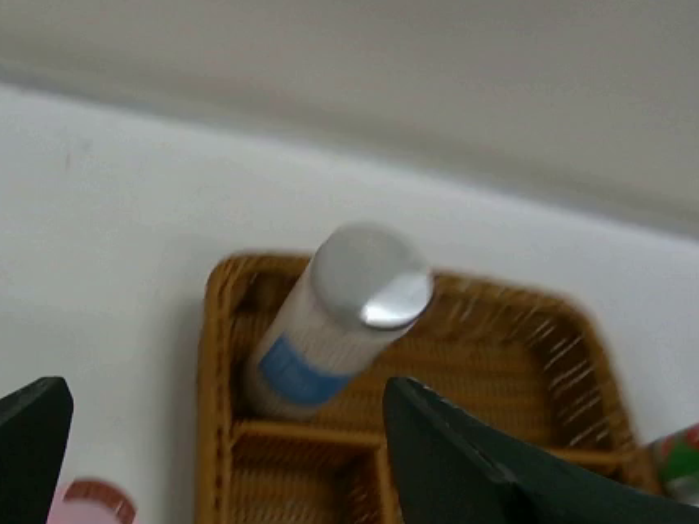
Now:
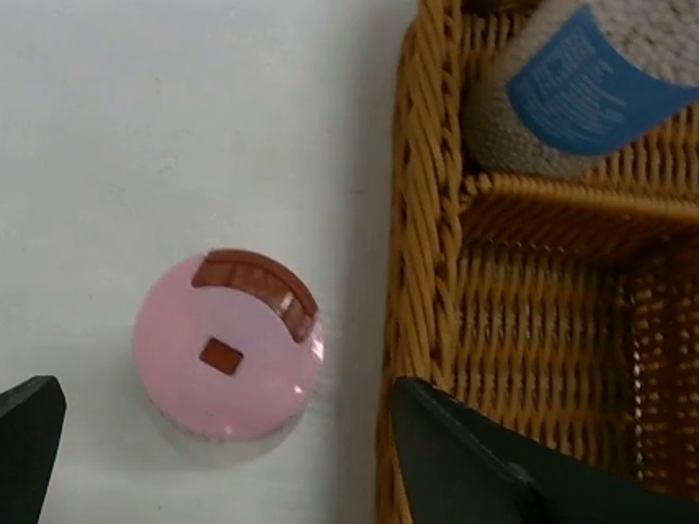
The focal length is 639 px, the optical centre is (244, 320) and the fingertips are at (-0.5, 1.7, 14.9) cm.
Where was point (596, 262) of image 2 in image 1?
[329, 471]
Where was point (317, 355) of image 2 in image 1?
out of view
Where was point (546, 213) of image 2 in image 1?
[285, 443]
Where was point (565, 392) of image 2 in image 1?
out of view
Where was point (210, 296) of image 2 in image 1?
[74, 504]
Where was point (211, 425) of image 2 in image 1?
out of view
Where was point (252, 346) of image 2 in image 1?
out of view
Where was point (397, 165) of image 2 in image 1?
[199, 413]
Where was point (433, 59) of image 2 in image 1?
[212, 352]
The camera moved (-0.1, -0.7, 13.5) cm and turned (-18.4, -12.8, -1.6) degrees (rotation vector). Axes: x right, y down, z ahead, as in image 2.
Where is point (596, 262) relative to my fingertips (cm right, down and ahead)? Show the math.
Match in image 1: (329, 471)
Lens distortion: small
Without the rotation = (329, 471) rotated by (18.4, 12.8, 1.6) degrees = (477, 269)
Disparity in x = 477 - 596 = -119 px
Pixels from centre = 477 - 244 = 233 px
Depth = (focal length * move right - pixels from centre * move ahead) / disparity = (639 * (-0.1) - 233 * 13.5) / (-119) = (-63.9 - 3145.5) / (-119) = -3209.4 / (-119) = 27.0 cm
Right of the camera = (x - centre x) * depth / focal length = (596 - 244) * 27.0 / 639 = 14.9 cm
Down from the camera = (y - centre y) * depth / focal length = (262 - 320) * 27.0 / 639 = -2.5 cm
Offset = (right, down, depth) - fingertips = (14.9, -2.5, 27.0) - (-0.5, 1.7, 14.9) = (15.4, -4.2, 12.1) cm
Between the fingers? no
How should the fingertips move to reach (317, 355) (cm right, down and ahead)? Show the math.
Match in image 1: out of view, so can't triangulate
Depth: about 15.5 cm
Right of the camera = (x - centre x) * depth / focal length = (317 - 244) * 15.5 / 639 = 1.8 cm
Down from the camera = (y - centre y) * depth / focal length = (355 - 320) * 15.5 / 639 = 0.8 cm
Offset = (right, down, depth) - fingertips = (1.8, 0.8, 15.5) - (-0.5, 1.7, 14.9) = (2.3, -0.9, 0.6) cm
Between the fingers? maybe
